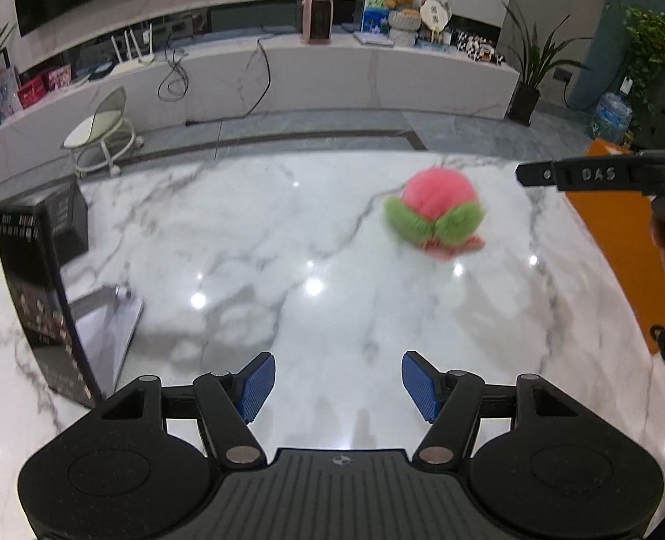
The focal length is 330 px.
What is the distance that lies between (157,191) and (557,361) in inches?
19.51

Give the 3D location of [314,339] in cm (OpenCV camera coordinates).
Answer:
(-1.5, 5.7, 26.8)

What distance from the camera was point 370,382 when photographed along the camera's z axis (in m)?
0.248

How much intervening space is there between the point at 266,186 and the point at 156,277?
166 mm

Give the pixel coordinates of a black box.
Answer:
(39,291)

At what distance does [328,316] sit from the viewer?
28.1cm

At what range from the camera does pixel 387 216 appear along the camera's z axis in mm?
358

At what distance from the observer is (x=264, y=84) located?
3.847 feet

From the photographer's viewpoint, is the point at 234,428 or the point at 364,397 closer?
the point at 234,428

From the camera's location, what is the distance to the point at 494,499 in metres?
0.042

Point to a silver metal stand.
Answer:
[105,321]

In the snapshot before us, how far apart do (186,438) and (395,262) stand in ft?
0.810

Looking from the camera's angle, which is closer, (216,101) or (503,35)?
(216,101)

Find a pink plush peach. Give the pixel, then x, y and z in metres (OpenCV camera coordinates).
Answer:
(435, 214), at (0.098, -0.054, 0.300)

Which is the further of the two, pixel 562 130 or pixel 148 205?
pixel 562 130

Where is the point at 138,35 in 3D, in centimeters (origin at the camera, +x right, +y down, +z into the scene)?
(-85.5, -104.1, 97.7)

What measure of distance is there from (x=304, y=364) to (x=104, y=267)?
0.243 meters

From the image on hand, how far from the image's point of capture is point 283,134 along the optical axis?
1.179m

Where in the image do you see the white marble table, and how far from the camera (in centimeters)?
(250, 251), 31.9 centimeters

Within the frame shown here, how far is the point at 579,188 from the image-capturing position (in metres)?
0.146

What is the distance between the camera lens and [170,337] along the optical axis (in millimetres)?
258
